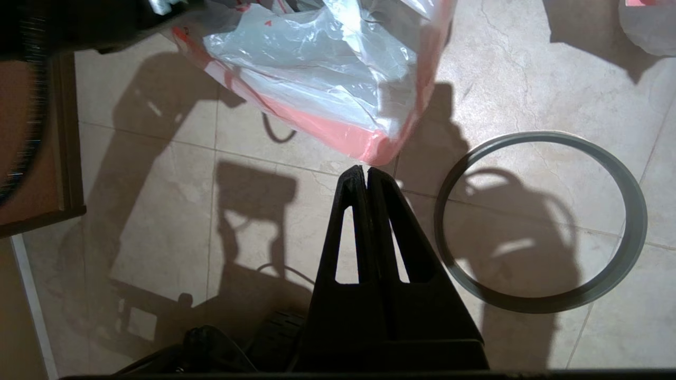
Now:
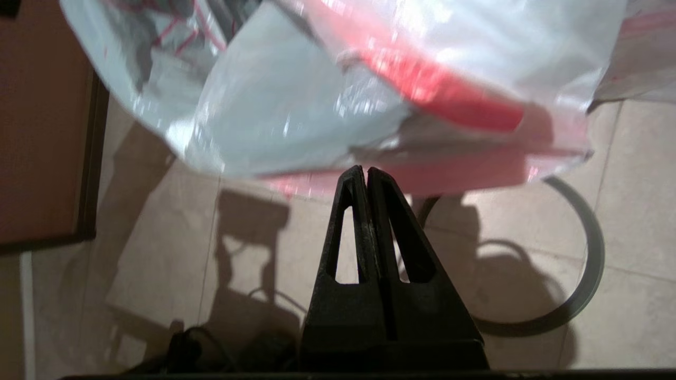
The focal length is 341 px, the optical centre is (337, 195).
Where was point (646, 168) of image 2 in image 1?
out of view
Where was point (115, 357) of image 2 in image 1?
[127, 328]
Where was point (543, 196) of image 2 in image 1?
[582, 168]
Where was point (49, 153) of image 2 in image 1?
[15, 125]
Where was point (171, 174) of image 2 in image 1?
[161, 143]
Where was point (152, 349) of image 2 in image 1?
[162, 321]
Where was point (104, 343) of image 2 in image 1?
[114, 316]
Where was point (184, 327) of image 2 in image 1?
[192, 302]
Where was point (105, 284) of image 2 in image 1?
[105, 259]
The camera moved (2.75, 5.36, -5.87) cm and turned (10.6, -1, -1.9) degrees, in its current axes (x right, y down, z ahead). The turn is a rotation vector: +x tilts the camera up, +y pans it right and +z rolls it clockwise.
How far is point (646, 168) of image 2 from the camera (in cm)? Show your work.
In image 1: out of view, so can't triangulate
Depth by eye ≈ 44.7 cm
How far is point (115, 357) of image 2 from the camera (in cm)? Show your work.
In image 1: (127, 328)
Lens distortion: small
With the camera's turn undone = (127, 328) rotated by (-10.6, 1, 1.9) degrees = (110, 397)
Parallax in y = 397 - 357 = 40 px
Pixels from centre = 397 - 195 = 202 px
Depth = (focal length × move down - pixels from centre × move ahead) / parallax = (341 × 5.36 - 202 × (-5.87)) / 40 = (1827.76 - (-1185.74)) / 40 = 3013.5 / 40 = 75.3 cm
